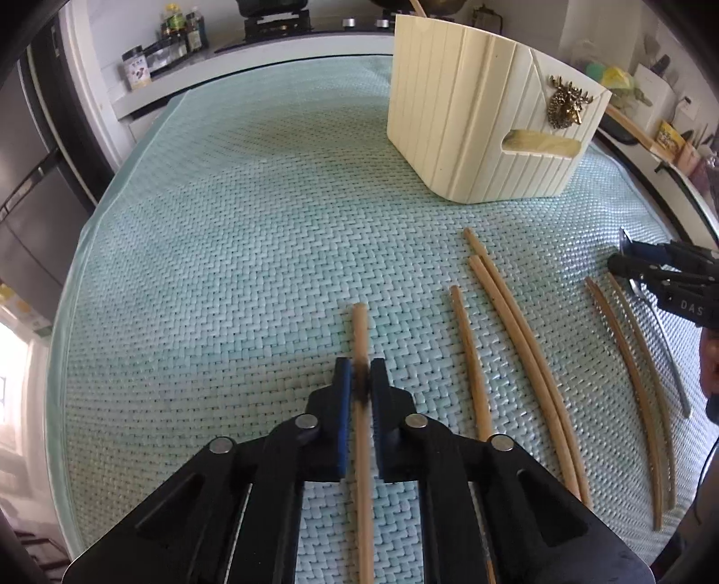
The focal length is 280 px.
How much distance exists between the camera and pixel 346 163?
20.4 cm

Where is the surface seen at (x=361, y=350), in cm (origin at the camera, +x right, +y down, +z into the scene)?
(0.2, 2.4, 12.7)

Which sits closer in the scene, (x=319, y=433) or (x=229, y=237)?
(x=319, y=433)

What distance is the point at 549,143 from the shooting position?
13.6 cm

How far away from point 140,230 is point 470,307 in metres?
0.247

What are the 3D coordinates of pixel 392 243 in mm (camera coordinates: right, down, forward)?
(21, -32, 162)

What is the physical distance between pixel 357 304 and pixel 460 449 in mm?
88

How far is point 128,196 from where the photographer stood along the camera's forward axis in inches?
7.78

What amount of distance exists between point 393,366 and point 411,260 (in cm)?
6.3

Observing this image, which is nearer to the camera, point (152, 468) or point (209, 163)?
point (152, 468)

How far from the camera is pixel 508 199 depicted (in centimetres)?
18.2

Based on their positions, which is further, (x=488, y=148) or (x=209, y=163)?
(x=209, y=163)

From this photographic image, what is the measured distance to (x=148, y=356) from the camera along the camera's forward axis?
0.123 m

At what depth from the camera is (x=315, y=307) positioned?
0.141 meters

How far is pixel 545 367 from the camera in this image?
0.119 metres

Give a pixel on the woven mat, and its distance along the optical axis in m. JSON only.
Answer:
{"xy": [225, 225], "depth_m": 0.170}

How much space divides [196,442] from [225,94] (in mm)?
485

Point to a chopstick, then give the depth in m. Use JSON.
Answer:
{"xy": [360, 342], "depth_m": 0.129}

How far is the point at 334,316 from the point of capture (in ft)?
0.456
